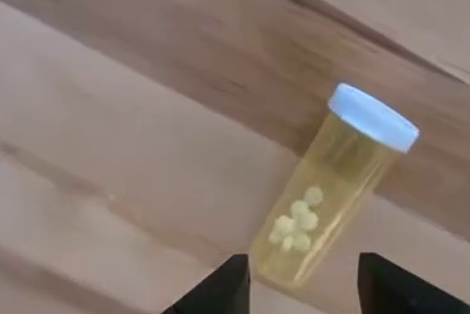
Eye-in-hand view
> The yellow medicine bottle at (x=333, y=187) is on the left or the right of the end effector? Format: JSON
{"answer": "right"}
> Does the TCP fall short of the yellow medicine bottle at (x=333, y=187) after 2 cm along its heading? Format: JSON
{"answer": true}
